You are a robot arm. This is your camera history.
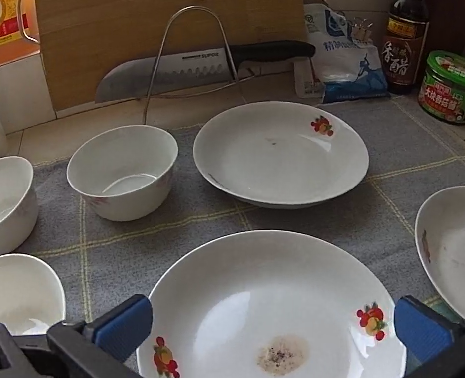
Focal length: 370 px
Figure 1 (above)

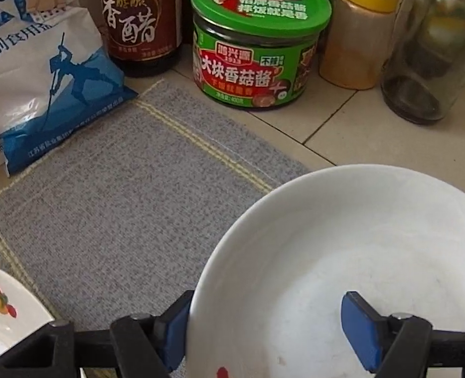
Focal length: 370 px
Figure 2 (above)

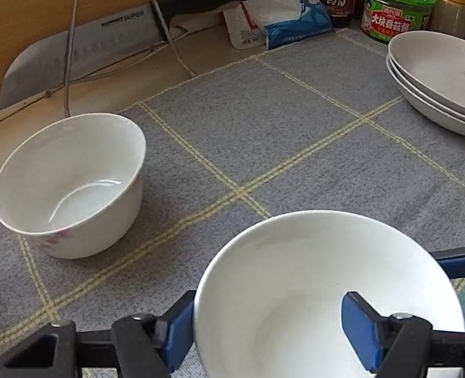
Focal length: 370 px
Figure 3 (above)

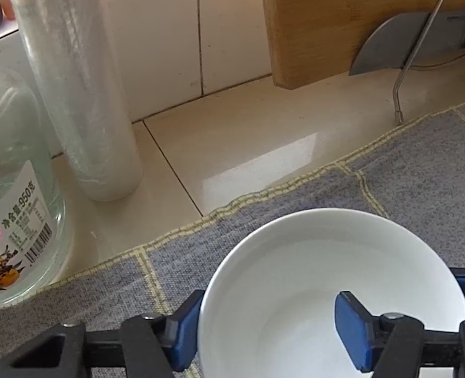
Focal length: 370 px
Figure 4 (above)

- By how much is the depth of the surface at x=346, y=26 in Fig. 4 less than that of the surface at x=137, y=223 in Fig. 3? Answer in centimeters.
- 3.3 cm.
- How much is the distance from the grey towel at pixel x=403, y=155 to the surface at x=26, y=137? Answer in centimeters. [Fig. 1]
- 51.4 cm.
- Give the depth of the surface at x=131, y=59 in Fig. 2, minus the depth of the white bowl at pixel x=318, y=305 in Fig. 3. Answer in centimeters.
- 12.1 cm.
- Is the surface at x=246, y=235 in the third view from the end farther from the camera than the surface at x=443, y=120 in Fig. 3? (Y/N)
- N.
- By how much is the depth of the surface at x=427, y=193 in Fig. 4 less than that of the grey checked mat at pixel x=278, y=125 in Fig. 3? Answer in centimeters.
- 8.7 cm.
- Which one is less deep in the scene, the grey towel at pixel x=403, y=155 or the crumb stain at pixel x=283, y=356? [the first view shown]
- The crumb stain.
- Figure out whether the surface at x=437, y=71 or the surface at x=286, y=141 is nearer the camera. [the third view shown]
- The surface at x=286, y=141.
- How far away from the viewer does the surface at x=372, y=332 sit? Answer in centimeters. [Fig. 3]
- 10.1 cm.
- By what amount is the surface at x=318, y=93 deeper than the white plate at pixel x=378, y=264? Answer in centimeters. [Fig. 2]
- 14.0 cm.
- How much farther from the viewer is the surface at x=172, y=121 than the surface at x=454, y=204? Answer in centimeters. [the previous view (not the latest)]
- 8.2 cm.
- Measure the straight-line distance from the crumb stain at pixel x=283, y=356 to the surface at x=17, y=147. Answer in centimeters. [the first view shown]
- 44.5 cm.
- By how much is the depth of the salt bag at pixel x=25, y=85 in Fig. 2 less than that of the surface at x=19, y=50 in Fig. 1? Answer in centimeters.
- 21.5 cm.
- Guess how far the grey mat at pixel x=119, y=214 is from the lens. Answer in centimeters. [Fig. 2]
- 21.8 cm.
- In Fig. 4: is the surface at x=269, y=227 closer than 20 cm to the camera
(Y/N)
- Y.
